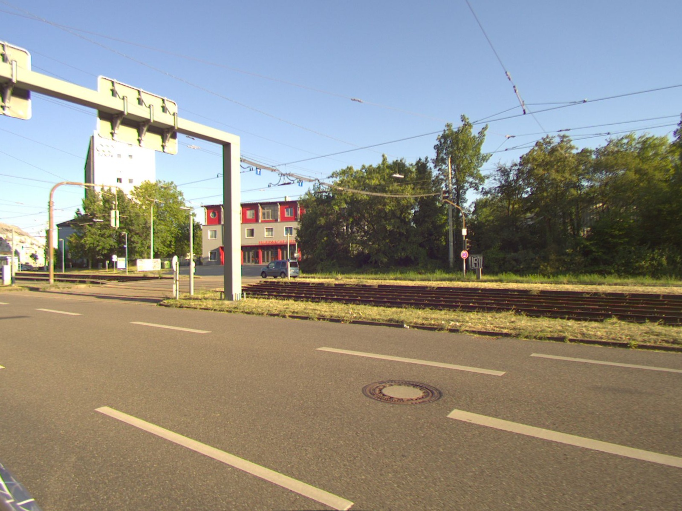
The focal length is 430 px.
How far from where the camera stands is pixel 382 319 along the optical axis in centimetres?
1054

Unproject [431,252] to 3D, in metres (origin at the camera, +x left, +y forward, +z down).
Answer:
(-9.56, 45.44, -0.34)

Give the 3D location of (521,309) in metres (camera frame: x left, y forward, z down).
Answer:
(-5.45, 13.03, 1.59)

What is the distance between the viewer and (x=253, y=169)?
20.6 meters

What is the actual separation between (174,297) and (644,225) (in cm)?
3548

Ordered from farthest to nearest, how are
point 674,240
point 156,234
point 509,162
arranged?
point 156,234
point 509,162
point 674,240

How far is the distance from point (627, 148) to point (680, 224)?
43.8ft

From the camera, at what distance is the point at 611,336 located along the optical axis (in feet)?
25.9

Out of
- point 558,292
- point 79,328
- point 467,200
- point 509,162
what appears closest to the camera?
point 79,328

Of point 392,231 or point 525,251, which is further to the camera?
point 392,231

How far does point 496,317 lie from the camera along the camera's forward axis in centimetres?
1038

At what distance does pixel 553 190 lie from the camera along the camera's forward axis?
3422 centimetres

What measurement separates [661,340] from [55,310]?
51.3 ft

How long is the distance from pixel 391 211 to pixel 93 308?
3092cm

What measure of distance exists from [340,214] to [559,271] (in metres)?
25.2

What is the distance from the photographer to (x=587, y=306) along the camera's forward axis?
13.3 meters

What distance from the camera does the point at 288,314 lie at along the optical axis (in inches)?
474

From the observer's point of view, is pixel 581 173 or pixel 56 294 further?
pixel 581 173

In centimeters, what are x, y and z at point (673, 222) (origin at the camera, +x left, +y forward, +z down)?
(-2479, 3254, -237)

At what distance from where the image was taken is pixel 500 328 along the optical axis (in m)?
9.00

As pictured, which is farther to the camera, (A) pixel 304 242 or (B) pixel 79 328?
(A) pixel 304 242

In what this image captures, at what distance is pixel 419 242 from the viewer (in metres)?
41.8

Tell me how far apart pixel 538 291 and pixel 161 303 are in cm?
1577
